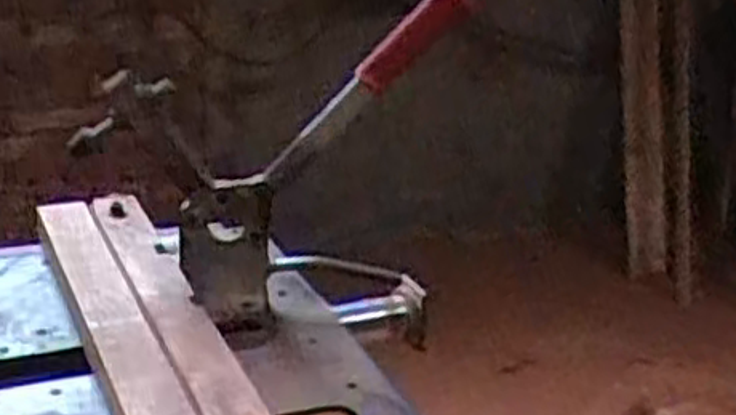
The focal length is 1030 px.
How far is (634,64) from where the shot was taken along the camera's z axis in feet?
7.53

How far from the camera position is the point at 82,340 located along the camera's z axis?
0.74 metres

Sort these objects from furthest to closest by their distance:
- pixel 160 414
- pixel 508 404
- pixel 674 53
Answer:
pixel 674 53 > pixel 508 404 > pixel 160 414

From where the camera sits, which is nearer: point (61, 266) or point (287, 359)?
point (287, 359)

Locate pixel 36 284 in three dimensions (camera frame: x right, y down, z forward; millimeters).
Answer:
(-265, 61, 810)

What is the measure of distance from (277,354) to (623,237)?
180.9 centimetres

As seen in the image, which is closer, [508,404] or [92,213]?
[92,213]

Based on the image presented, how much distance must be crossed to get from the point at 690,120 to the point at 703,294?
0.39 metres

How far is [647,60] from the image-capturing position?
2266mm

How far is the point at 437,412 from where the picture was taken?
1.90 metres

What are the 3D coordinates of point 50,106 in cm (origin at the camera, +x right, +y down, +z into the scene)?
(-59.3, -18.8, 190.6)

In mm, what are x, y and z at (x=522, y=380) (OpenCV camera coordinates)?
(311, 348, 2072)

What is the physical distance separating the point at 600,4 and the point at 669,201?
463 millimetres

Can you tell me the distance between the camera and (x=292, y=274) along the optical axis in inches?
32.42

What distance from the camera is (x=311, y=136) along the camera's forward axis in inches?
28.99

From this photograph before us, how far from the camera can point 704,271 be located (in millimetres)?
2353

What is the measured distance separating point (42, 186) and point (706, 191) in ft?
4.68

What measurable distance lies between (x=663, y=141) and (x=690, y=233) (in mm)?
211

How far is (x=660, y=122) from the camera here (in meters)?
2.32

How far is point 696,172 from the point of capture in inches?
89.62

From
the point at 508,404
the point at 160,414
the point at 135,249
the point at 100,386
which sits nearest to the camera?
the point at 160,414

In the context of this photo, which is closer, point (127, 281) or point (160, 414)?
point (160, 414)

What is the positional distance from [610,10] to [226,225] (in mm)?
1722
